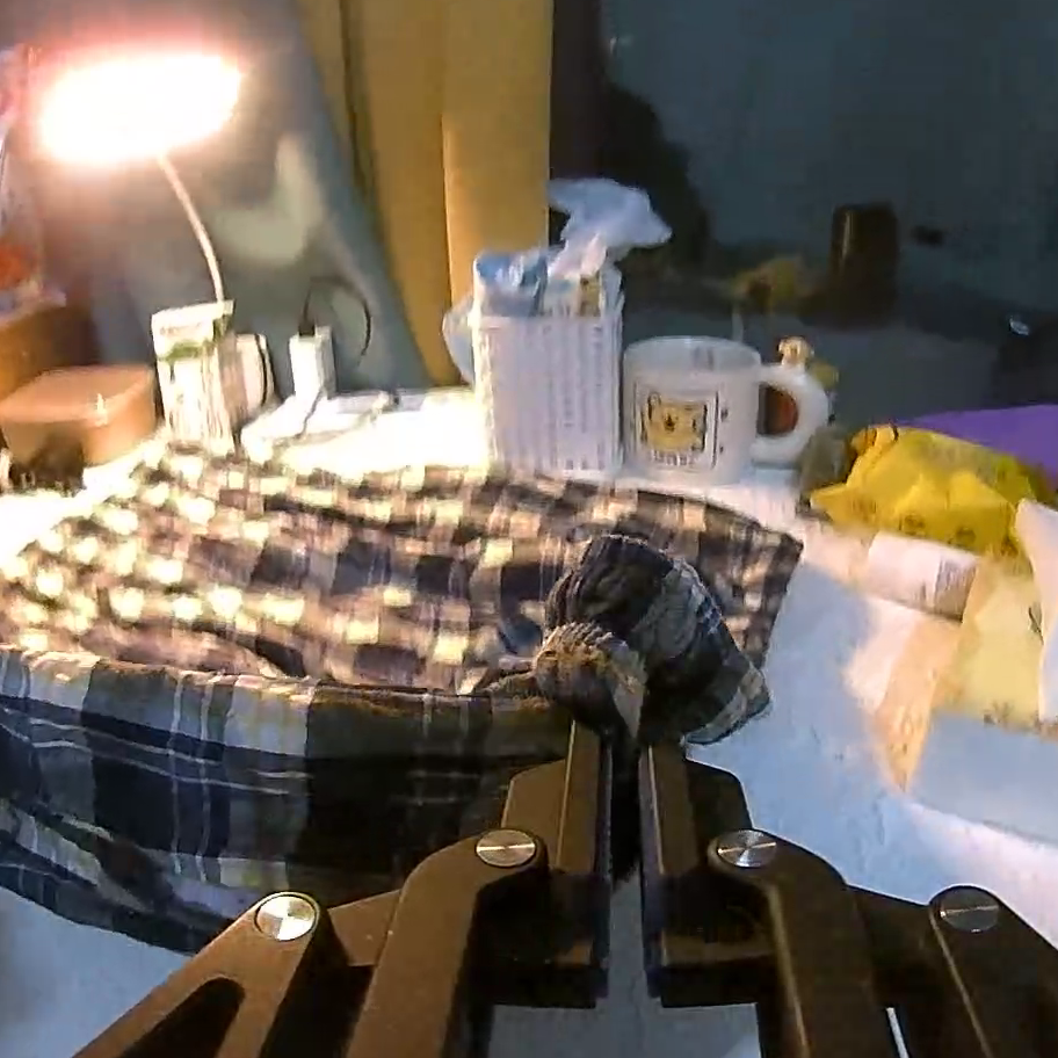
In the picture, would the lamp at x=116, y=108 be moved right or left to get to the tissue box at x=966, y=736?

Right.

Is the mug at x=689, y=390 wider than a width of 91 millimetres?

Yes.

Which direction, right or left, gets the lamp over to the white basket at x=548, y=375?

Right.

